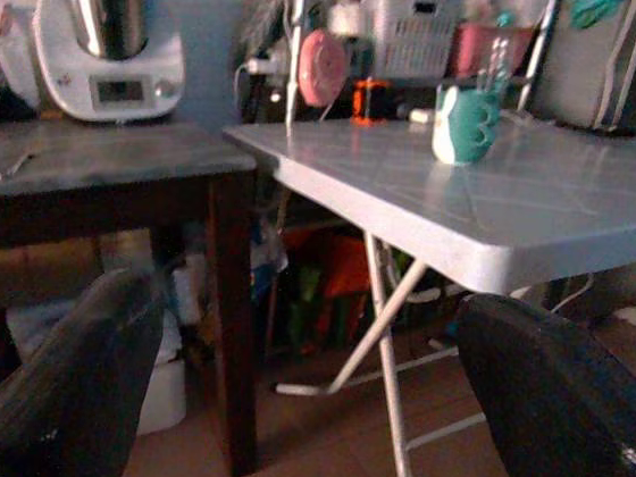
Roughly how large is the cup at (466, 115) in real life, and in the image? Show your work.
Physical span ≈ 9.8 cm
Edge pixels: (461, 164), (470, 88)
Span in the image = √((470 − 461)² + (164 − 88)²) = 77 px
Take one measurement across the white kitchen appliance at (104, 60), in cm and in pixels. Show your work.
Physical span ≈ 27.9 cm
Edge pixels: (40, 60), (183, 60)
Span in the image = 183 − 40 = 143 px
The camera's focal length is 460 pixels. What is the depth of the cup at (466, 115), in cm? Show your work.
Depth = focal length × physical span ÷ span in the image = 460 × 9.8 ÷ 77 = 58.5 cm
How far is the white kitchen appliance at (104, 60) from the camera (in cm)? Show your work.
Depth = focal length × physical span ÷ span in the image = 460 × 27.9 ÷ 143 = 89.7 cm
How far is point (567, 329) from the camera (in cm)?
7.6
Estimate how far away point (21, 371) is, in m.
0.066
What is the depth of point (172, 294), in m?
1.148
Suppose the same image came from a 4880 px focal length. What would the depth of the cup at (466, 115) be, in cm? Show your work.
Depth = focal length × physical span ÷ span in the image = 4880 × 9.8 ÷ 77 = 621.1 cm
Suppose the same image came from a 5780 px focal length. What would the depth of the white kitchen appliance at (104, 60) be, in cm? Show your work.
Depth = focal length × physical span ÷ span in the image = 5780 × 27.9 ÷ 143 = 1127.7 cm
